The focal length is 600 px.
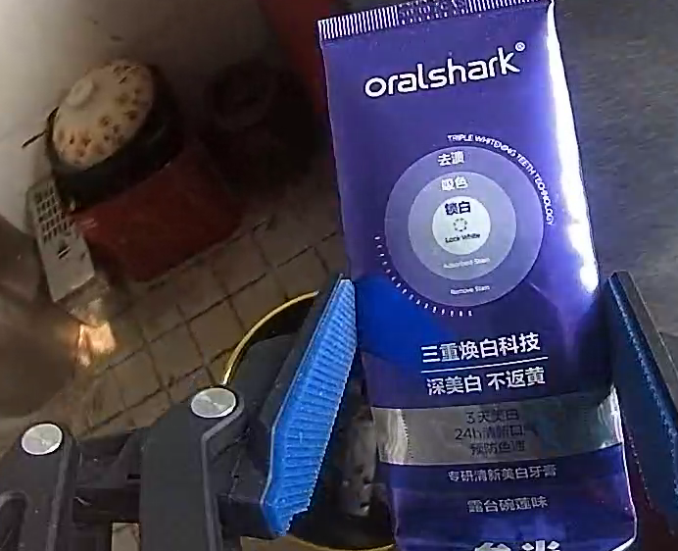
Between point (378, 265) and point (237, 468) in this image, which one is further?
point (378, 265)

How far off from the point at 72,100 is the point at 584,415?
3.443 ft

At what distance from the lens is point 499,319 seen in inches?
4.46

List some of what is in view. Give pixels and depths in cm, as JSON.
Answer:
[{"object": "purple toothpaste tube", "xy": [470, 246], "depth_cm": 11.5}]

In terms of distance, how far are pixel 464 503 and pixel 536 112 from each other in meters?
0.081

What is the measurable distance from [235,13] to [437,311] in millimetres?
1112

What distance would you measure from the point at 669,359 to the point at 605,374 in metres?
0.024

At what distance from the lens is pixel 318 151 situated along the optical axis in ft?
3.997

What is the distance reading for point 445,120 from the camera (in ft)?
0.383

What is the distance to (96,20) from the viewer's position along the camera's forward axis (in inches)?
37.86

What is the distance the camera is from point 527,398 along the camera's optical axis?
11.2 centimetres

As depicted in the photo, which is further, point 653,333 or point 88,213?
point 88,213

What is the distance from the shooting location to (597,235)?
0.254m

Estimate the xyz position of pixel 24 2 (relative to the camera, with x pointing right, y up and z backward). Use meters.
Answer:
(-0.569, 0.418, -0.863)

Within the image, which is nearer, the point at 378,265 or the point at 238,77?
the point at 378,265

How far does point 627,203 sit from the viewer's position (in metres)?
0.256

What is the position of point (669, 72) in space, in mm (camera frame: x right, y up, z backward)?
(178, 106, -276)

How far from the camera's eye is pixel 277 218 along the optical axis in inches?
47.37
